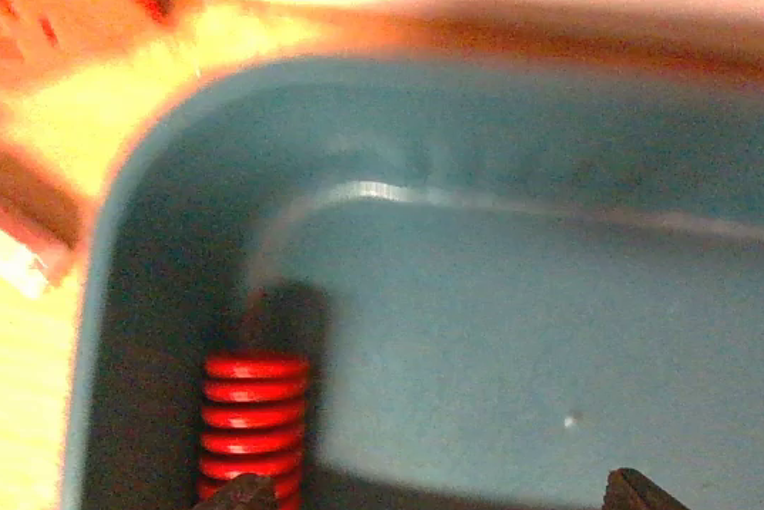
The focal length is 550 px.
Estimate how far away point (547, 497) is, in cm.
17.6
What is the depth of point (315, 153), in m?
0.157
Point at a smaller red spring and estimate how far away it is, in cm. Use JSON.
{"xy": [252, 412], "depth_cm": 15.4}
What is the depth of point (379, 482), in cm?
17.9
